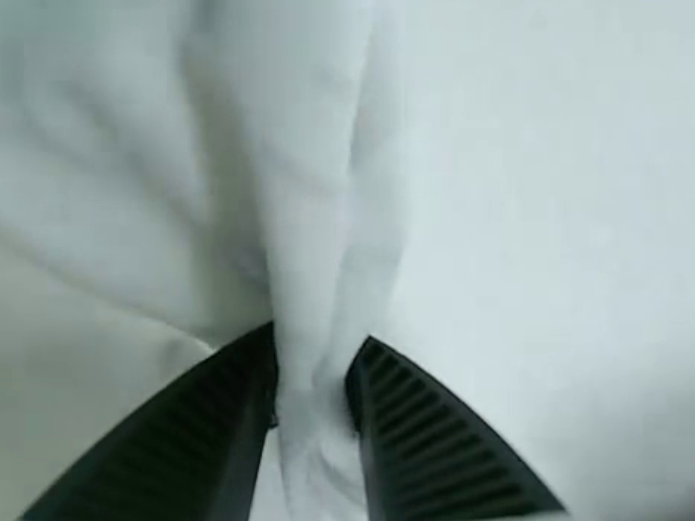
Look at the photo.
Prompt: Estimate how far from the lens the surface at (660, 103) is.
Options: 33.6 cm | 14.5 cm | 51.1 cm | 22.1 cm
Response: 14.5 cm

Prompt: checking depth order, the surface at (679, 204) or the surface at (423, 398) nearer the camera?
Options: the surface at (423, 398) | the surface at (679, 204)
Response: the surface at (423, 398)

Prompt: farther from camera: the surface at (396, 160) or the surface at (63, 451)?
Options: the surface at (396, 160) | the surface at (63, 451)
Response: the surface at (63, 451)

